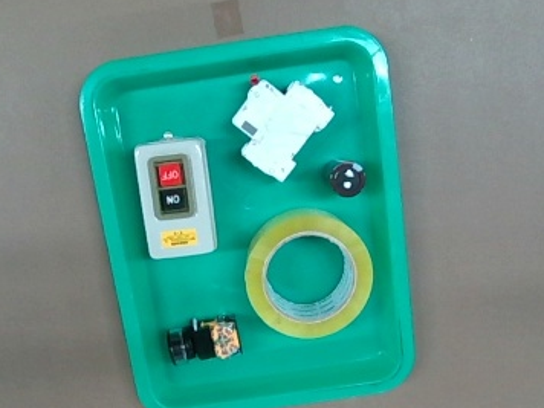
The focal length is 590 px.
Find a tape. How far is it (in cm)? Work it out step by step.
Pixel: (321, 318)
Edge pixels: (308, 210), (308, 338)
Size in the image = 338 - 210 = 128 px
Physical size ≈ 11.4 cm
Depth = focal length * physical size / size in the image = 590 * 11.4 / 128 = 52.5 cm
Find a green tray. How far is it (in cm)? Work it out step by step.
Pixel: (188, 92)
Edge pixels: (228, 42), (280, 405)
Size in the image = sqrt((280 - 228)^2 + (405 - 42)^2) = 367 px
Physical size ≈ 33.3 cm
Depth = focal length * physical size / size in the image = 590 * 33.3 / 367 = 53.5 cm
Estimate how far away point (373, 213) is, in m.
0.548
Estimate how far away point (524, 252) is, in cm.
56.6
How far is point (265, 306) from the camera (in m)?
0.522
